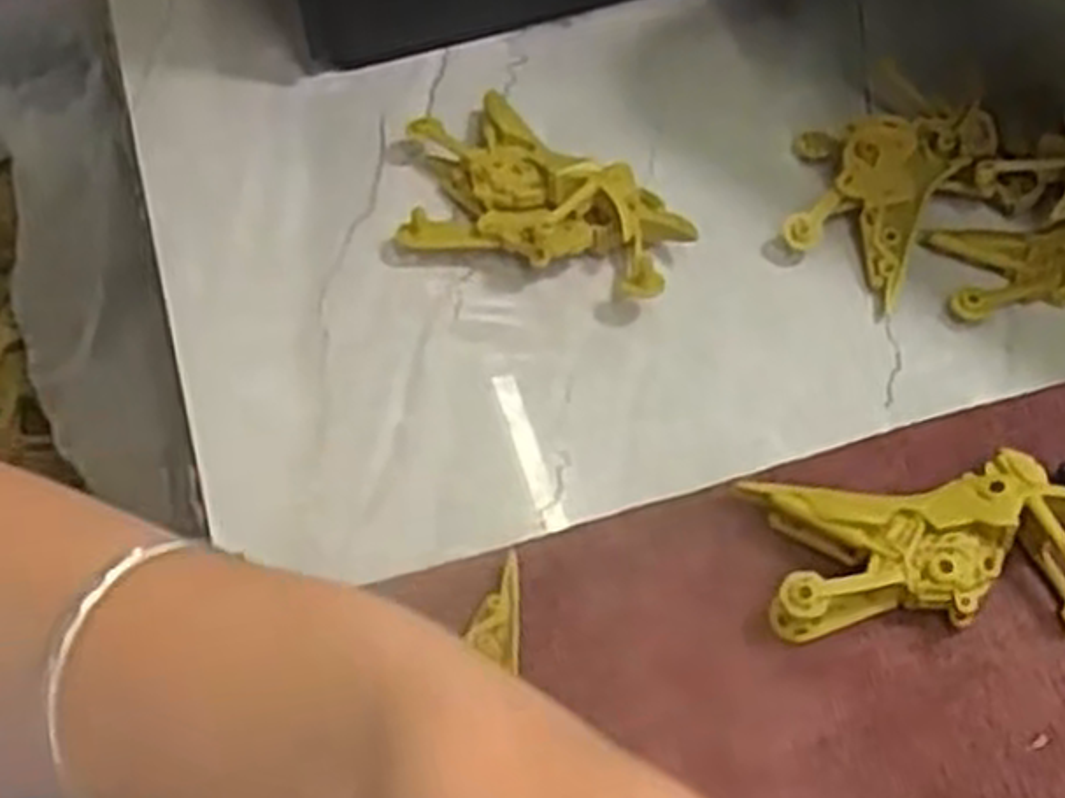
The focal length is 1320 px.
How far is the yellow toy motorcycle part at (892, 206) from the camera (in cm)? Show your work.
Edge pixels: (989, 113), (868, 290)
Actual size ≈ 7.7 cm
Apparent size = √((989 - 868)² + (290 - 113)²) = 214 px
Distance = focal length × actual size / apparent size = 1320 × 7.7 / 214 = 47.5 cm
